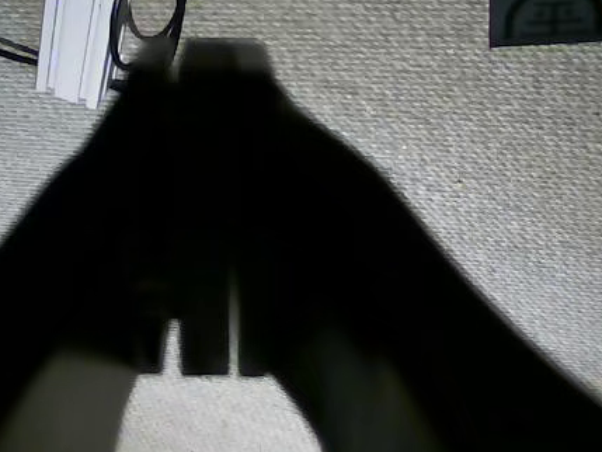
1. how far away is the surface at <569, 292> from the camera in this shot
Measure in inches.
33.0 in
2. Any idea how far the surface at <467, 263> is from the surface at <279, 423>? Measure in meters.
0.423 m
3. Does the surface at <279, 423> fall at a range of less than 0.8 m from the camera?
No
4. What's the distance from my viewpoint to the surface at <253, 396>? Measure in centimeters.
107.8 cm
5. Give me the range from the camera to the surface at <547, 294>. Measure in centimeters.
84.6 cm
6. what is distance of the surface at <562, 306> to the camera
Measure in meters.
0.854 m
